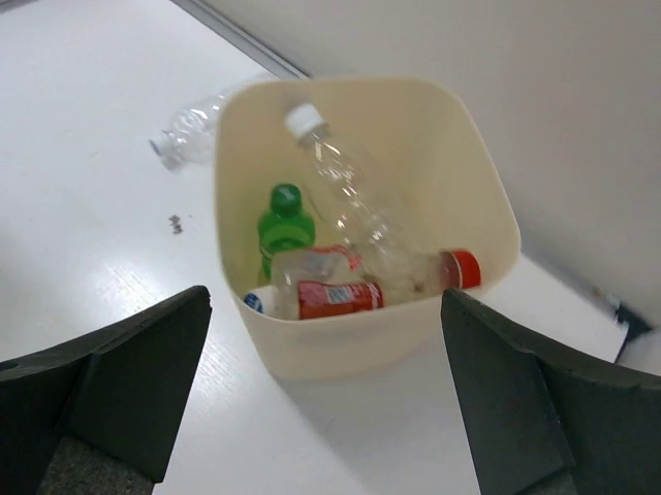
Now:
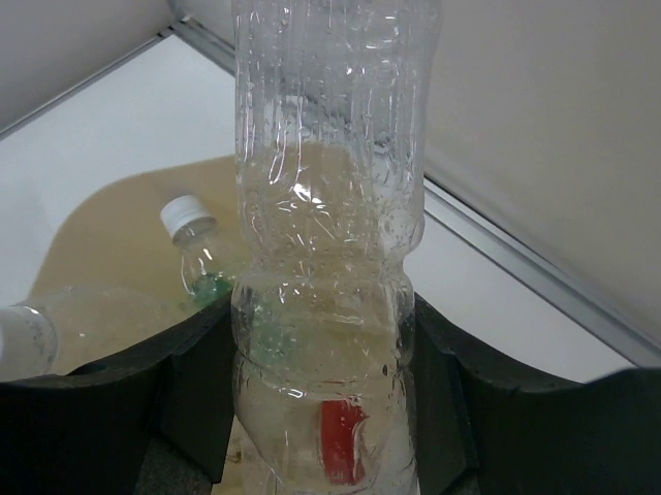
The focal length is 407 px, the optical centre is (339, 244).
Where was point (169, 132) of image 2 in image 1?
[148, 70]
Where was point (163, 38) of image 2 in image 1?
out of view
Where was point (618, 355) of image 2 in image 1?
[542, 270]
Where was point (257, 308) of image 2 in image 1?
moved
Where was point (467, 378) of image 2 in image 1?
on the gripper
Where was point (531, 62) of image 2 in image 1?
[523, 51]
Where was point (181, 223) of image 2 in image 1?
[308, 125]
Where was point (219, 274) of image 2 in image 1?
[338, 168]
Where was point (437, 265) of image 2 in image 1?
hidden
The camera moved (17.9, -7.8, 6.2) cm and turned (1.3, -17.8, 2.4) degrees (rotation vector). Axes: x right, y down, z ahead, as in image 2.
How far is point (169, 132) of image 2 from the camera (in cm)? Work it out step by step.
Same point in image 1: (148, 70)
Lens distortion: small
Corrected for the turn = (148, 70) rotated by (-1.3, 17.8, -2.4) degrees = (281, 101)
Shift in x = 281 - 169 = 112 px
Pixels from centre = 281 - 339 = -58 px
Depth = (focal length * move right - pixels from centre * move ahead) / shift = (407 * 17.9 - (-58) * 6.2) / 112 = (7285.3 - (-359.6)) / 112 = 7644.9 / 112 = 68.3 cm
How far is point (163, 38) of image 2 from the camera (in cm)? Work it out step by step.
Same point in image 1: out of view, so can't triangulate
Depth: about 86.0 cm
